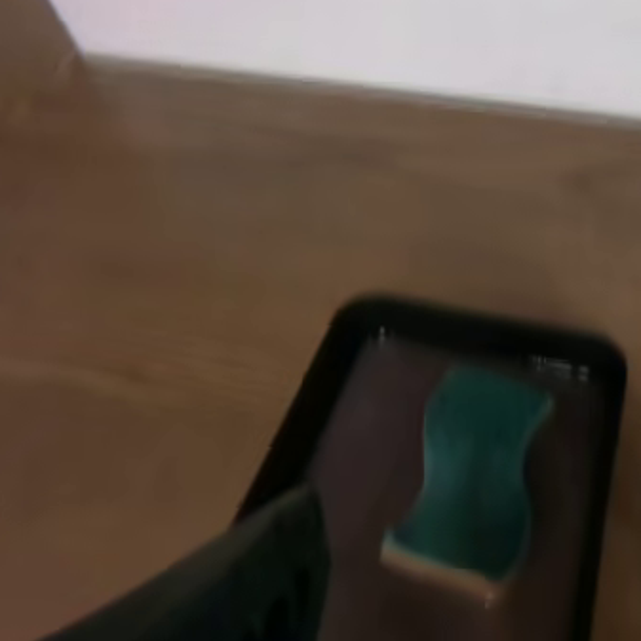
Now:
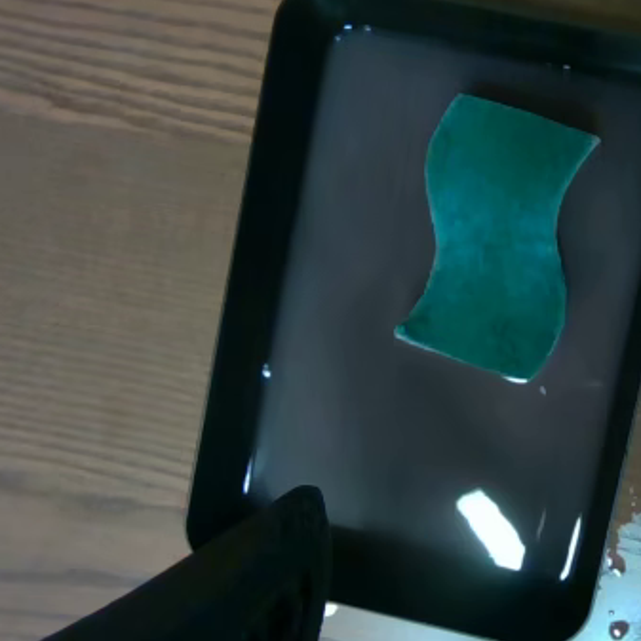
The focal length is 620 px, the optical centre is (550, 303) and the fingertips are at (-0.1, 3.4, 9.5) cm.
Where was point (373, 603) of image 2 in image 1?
out of view
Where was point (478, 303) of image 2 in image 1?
[458, 513]
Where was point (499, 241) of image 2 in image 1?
[478, 467]
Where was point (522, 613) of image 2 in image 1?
out of view
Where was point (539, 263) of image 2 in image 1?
[510, 485]
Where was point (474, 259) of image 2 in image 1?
[457, 479]
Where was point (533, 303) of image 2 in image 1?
[503, 515]
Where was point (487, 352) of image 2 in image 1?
[464, 554]
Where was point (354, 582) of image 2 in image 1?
out of view
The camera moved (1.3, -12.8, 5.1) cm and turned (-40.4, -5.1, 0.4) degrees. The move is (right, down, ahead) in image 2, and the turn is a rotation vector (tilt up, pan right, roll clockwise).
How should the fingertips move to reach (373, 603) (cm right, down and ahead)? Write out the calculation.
In image 1: out of view, so can't triangulate
Depth ≈ 29.3 cm
Right of the camera = (x - centre x) × depth / focal length = (373 - 550) × 29.3 / 620 = -8.4 cm
Down from the camera = (y - centre y) × depth / focal length = (603 - 303) × 29.3 / 620 = 14.2 cm
From the fingertips = (right, down, depth) - fingertips = (-8.4, 14.2, 29.3) - (-0.1, 3.4, 9.5) = (-8.3, 10.8, 19.8) cm
Between the fingers? no
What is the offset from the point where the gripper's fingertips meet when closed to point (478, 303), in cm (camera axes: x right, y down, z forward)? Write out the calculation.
In image 1: (458, 513)
Lens distortion: small
Corrected for the turn = (458, 513) rotated by (40.4, 5.1, -0.4) degrees = (515, 57)
Parallax in y = 57 - 303 = -246 px
Pixels from centre = 57 - 303 = -246 px
Depth = (focal length × move down - pixels from centre × move ahead) / parallax = (620 × (-12.8) - (-246) × 5.1) / (-246) = (-7936 - (-1254.6)) / (-246) = -6681.4 / (-246) = 27.2 cm
Right of the camera = (x - centre x) × depth / focal length = (478 - 550) × 27.2 / 620 = -3.2 cm
Down from the camera = (y - centre y) × depth / focal length = (303 - 303) × 27.2 / 620 = 0.0 cm
From the fingertips = (right, down, depth) - fingertips = (-3.2, 0.0, 27.2) - (-0.1, 3.4, 9.5) = (-3.1, -3.4, 17.7) cm
Between the fingers? no
